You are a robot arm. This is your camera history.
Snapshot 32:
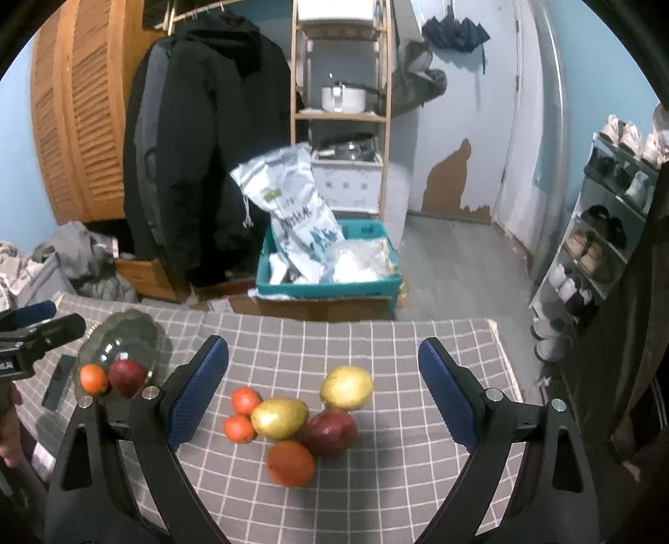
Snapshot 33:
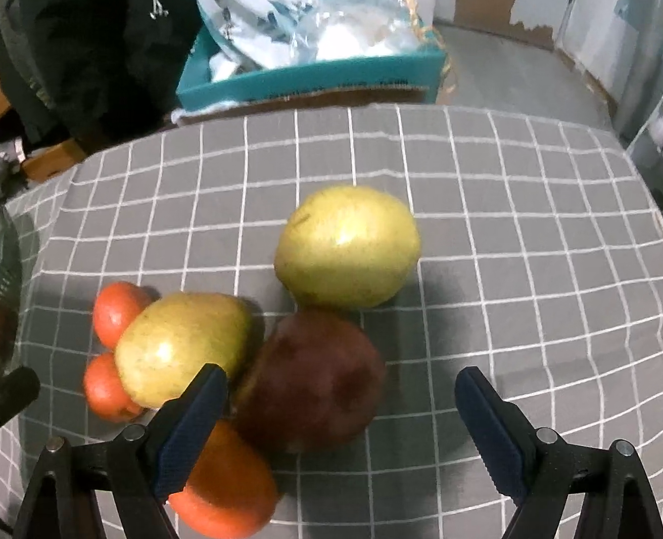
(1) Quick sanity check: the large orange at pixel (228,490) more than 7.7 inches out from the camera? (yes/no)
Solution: No
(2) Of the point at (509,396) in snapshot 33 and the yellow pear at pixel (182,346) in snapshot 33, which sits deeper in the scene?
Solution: The point at (509,396) in snapshot 33
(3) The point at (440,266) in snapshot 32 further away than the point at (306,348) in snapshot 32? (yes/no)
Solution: Yes
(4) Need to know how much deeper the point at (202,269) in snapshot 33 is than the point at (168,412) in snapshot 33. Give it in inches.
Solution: 5.1 inches
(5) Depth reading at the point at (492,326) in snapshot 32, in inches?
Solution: 17.1 inches
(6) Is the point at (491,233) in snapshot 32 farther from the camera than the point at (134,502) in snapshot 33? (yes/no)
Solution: Yes
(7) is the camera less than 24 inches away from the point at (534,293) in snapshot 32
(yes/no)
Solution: No
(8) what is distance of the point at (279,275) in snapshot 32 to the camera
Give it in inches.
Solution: 26.2 inches
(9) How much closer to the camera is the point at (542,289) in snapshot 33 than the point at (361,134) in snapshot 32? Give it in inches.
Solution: 26.6 inches
